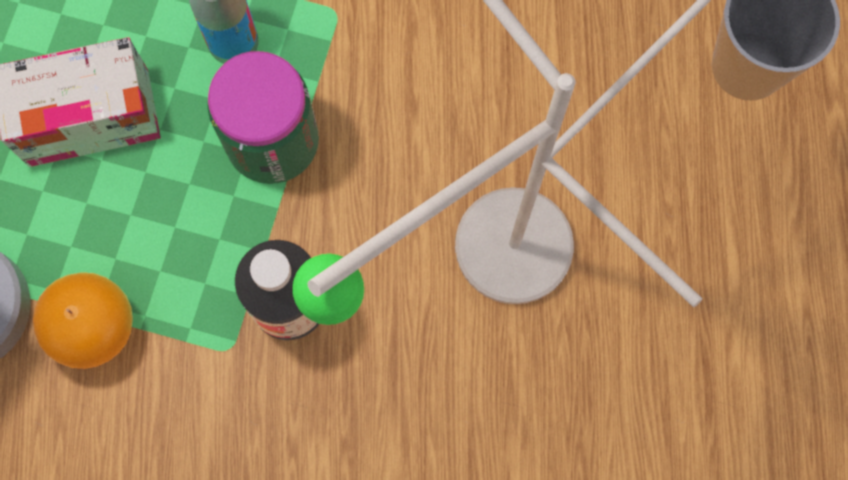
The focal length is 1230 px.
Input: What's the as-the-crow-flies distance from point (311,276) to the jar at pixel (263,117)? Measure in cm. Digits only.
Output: 35.8
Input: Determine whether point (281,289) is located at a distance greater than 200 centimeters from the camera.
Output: no
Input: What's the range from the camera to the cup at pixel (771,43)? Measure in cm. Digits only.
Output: 93.5
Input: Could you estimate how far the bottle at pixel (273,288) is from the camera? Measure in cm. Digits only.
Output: 94.6
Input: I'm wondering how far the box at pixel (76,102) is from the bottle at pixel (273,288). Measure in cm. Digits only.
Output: 25.6
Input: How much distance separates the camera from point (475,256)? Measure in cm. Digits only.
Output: 107.8
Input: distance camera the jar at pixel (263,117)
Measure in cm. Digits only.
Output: 99.7
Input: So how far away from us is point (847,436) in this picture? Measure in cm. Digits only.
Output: 105.6
